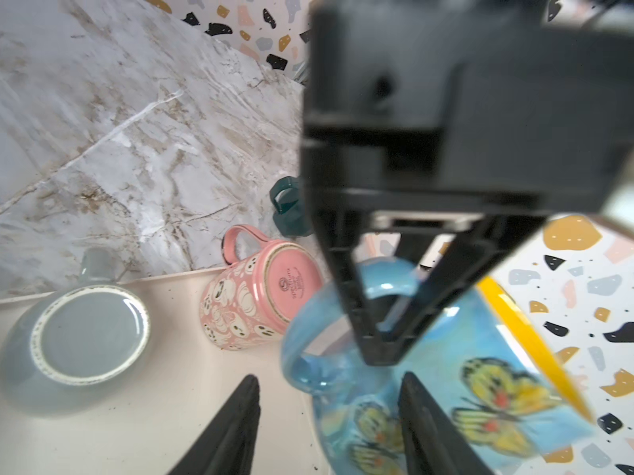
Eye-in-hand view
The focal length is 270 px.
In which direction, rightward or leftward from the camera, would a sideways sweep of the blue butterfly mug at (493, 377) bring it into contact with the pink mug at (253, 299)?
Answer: leftward
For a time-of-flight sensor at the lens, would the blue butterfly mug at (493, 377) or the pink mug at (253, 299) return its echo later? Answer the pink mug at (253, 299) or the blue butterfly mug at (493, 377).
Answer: the pink mug
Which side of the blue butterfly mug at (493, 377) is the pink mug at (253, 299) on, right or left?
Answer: left
